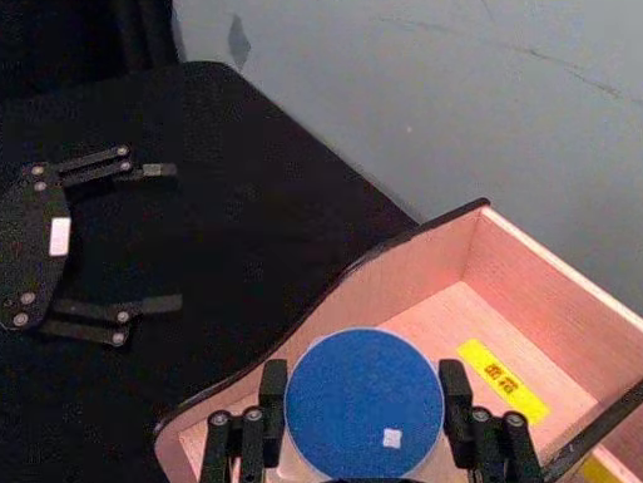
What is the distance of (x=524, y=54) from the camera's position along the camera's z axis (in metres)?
0.296

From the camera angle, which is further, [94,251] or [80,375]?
[94,251]

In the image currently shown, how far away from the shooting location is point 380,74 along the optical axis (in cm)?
42.6

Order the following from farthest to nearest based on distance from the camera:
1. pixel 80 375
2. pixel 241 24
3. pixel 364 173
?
pixel 241 24, pixel 364 173, pixel 80 375

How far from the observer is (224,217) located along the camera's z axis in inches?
18.08

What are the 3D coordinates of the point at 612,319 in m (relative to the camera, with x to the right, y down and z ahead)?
(0.123, 0.033, 0.204)

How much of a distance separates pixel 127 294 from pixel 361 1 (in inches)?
12.05

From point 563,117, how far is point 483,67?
0.068m

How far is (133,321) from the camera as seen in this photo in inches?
9.27

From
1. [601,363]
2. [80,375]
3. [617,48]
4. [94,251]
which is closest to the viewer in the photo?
[601,363]

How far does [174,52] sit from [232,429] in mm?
863

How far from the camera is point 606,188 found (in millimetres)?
287

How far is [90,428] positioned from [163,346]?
0.067 m

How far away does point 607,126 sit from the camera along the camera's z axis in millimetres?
271

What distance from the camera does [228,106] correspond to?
61.4 centimetres

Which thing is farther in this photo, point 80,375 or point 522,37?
point 80,375

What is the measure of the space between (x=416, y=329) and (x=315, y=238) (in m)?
0.192

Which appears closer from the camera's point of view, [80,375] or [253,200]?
[80,375]

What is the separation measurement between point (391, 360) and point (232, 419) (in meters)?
0.050

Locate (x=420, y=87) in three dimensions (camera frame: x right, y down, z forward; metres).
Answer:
(0.079, -0.124, 0.388)

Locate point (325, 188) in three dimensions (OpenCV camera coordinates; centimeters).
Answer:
(0.4, -5.3, 49.3)

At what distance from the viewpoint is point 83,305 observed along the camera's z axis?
9.04 inches

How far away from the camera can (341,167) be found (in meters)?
0.518
